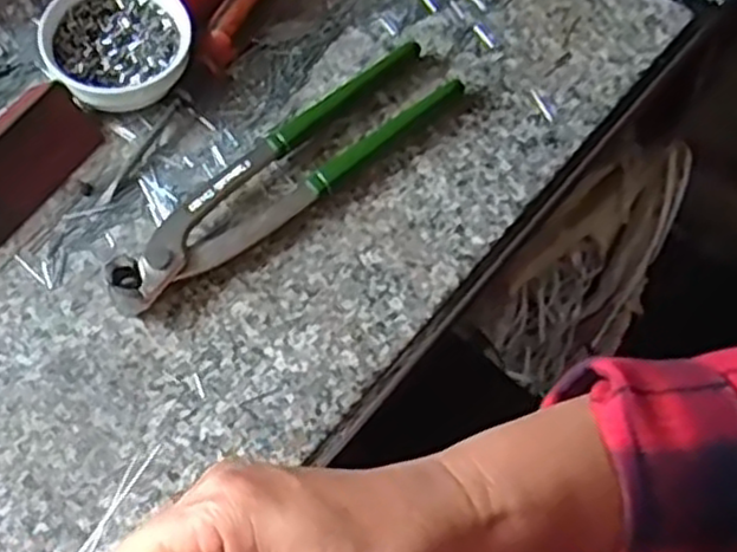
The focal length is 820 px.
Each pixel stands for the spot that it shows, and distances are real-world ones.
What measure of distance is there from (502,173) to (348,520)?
0.703 ft

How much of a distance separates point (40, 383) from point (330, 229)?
148 mm

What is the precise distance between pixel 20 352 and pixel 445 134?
229 mm

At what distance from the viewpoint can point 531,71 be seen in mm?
448

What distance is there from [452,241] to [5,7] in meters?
0.27

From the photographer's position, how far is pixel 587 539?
0.30 metres

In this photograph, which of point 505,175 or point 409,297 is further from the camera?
point 505,175

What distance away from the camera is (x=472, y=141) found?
16.58 inches

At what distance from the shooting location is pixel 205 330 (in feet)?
1.16

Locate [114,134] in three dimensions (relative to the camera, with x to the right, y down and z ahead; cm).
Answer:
(-12.6, -7.0, 39.2)

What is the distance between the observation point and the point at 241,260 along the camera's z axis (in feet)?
1.22

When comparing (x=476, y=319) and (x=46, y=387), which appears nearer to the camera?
(x=46, y=387)

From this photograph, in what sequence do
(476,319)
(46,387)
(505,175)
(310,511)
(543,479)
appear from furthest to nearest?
(476,319)
(505,175)
(46,387)
(543,479)
(310,511)

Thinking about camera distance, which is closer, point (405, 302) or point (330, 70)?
point (405, 302)

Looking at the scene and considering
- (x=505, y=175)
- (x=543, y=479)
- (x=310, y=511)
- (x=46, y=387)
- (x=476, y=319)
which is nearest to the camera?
(x=310, y=511)

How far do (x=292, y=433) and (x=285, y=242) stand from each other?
90mm

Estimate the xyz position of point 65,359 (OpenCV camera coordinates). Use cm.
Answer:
(-13.0, 3.6, 33.8)

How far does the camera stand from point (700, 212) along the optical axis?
1322 mm

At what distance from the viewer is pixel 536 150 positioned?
1.387 ft

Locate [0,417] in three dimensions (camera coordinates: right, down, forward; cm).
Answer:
(-15.3, 5.9, 32.2)

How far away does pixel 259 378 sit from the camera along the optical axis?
348 mm

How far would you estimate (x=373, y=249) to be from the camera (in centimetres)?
38.4

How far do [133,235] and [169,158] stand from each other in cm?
4.5
